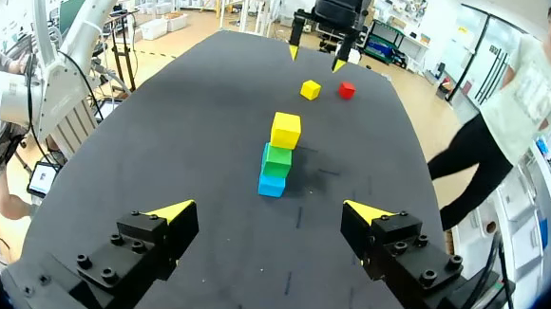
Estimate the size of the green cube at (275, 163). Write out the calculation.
Actual size ≈ 3.6 cm
Endpoints: (272, 176), (280, 147)
Apparent size = sqrt((280 - 272)^2 + (176 - 147)^2) = 30 px
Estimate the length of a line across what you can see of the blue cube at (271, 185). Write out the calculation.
Actual size ≈ 3.1 cm
Endpoints: (259, 183), (283, 188)
Apparent size = sqrt((283 - 259)^2 + (188 - 183)^2) = 25 px
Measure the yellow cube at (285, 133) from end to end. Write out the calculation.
Actual size ≈ 4.0 cm
Endpoints: (283, 147), (289, 114)
Apparent size = sqrt((289 - 283)^2 + (147 - 114)^2) = 34 px
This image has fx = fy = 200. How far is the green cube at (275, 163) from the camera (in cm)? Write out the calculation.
Depth = focal length * actual size / apparent size = 200 * 3.6 / 30 = 24.0 cm
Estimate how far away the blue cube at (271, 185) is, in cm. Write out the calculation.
Depth = focal length * actual size / apparent size = 200 * 3.1 / 25 = 24.8 cm
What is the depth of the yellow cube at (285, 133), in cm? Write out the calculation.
Depth = focal length * actual size / apparent size = 200 * 4.0 / 34 = 23.5 cm
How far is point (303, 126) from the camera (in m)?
0.373
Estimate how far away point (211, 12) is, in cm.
366.5
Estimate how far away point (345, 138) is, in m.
0.370
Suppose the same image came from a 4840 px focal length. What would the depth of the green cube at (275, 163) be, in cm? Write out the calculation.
Depth = focal length * actual size / apparent size = 4840 * 3.6 / 30 = 580.8 cm
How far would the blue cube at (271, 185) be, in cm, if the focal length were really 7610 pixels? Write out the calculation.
Depth = focal length * actual size / apparent size = 7610 * 3.1 / 25 = 943.6 cm
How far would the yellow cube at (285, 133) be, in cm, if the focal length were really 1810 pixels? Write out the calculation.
Depth = focal length * actual size / apparent size = 1810 * 4.0 / 34 = 212.9 cm
